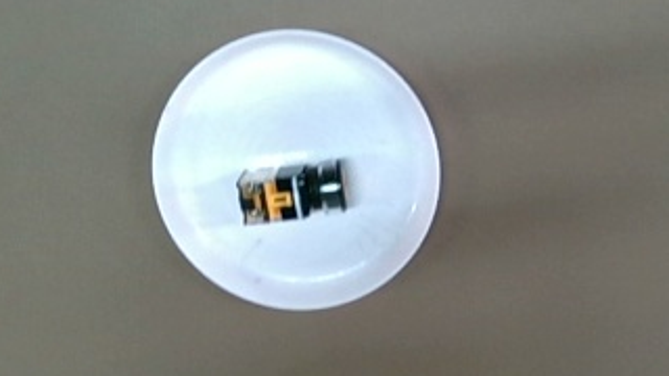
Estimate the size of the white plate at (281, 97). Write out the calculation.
Actual size ≈ 18.3 cm
Edge pixels: (153, 169), (437, 169)
Size in pixels = 437 - 153 = 284 px
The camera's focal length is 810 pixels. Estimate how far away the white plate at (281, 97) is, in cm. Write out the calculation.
Distance from the camera = focal length * actual size / size in pixels = 810 * 18.3 / 284 = 52.2 cm
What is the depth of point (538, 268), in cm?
55.4
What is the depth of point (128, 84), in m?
0.52
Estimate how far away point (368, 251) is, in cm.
54.5
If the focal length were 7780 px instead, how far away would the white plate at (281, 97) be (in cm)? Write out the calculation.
Distance from the camera = focal length * actual size / size in pixels = 7780 * 18.3 / 284 = 501.3 cm
